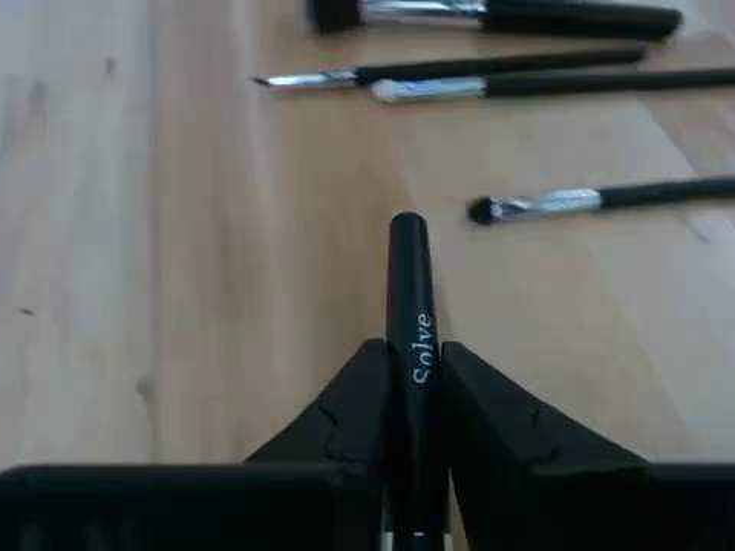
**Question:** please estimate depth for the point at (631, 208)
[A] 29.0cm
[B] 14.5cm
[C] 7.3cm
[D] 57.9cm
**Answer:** [B]

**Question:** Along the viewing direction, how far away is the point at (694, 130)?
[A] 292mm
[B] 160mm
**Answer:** [B]

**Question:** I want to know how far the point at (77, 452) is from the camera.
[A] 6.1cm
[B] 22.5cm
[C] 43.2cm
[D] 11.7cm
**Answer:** [D]

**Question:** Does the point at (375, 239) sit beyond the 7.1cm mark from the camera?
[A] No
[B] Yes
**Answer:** [B]

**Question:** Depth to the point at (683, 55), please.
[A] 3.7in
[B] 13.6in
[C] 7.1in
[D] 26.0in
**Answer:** [C]

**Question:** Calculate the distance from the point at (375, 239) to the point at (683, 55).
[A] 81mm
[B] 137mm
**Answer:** [B]

